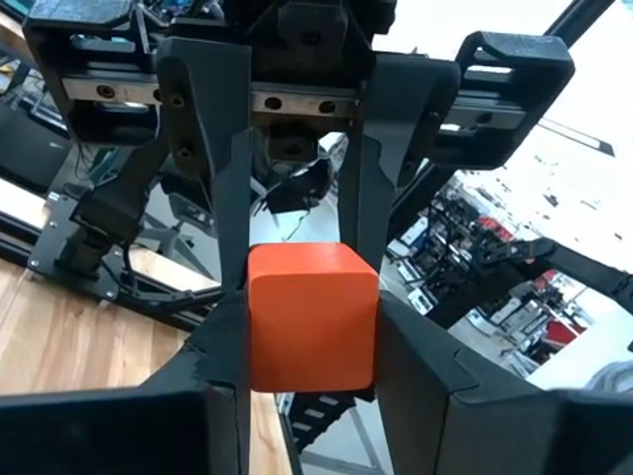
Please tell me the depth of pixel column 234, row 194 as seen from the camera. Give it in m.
Pixel column 234, row 194 lies at roughly 0.157 meters from the camera.
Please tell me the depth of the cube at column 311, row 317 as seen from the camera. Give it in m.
The cube at column 311, row 317 lies at roughly 0.100 meters from the camera.
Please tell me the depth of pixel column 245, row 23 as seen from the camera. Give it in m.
Pixel column 245, row 23 lies at roughly 0.165 meters from the camera.
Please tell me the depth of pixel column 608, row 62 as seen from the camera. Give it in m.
Pixel column 608, row 62 lies at roughly 3.548 meters from the camera.
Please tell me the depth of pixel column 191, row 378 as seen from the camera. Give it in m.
Pixel column 191, row 378 lies at roughly 0.063 meters from the camera.
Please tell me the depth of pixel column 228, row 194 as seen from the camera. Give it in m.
Pixel column 228, row 194 lies at roughly 0.157 meters from the camera.
